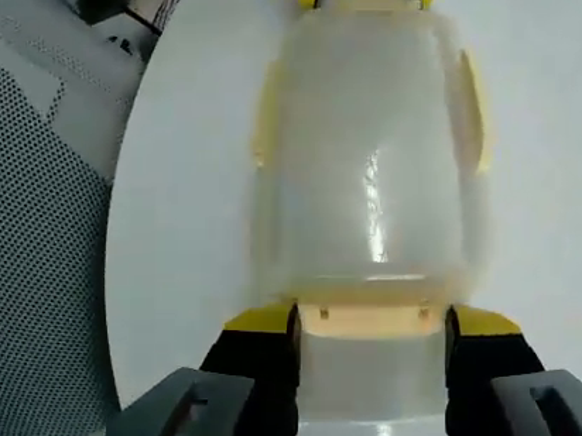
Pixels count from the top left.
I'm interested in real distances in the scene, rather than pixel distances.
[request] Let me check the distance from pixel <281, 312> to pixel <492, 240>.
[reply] 10.4 centimeters
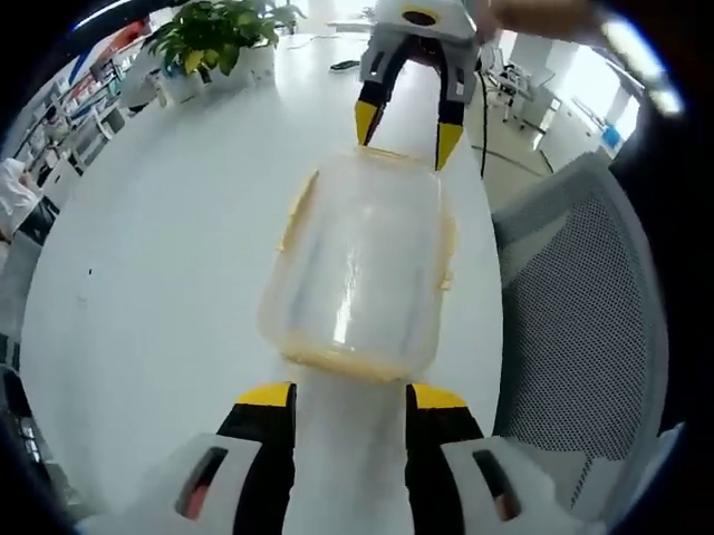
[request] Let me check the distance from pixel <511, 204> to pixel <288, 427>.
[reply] 32.1 centimeters
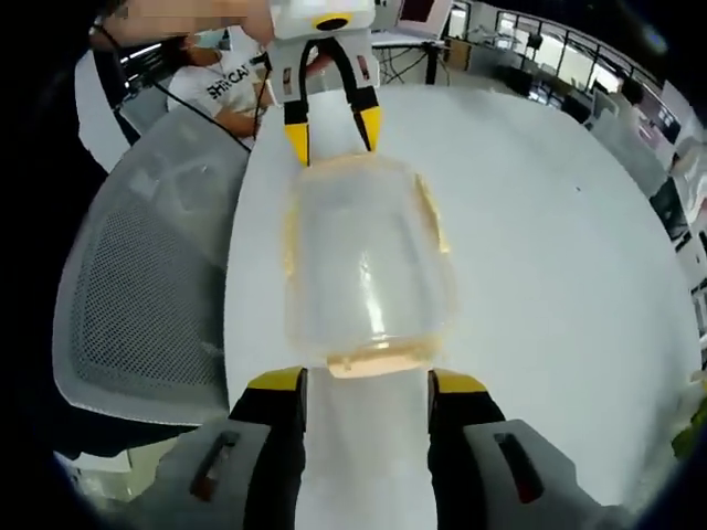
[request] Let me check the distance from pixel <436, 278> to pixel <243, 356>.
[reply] 20.6 centimeters
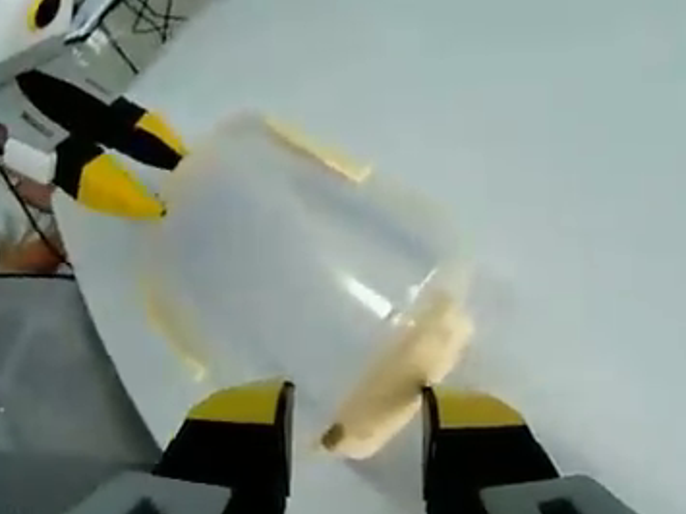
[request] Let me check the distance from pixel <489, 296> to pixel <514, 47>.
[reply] 18.5 centimeters
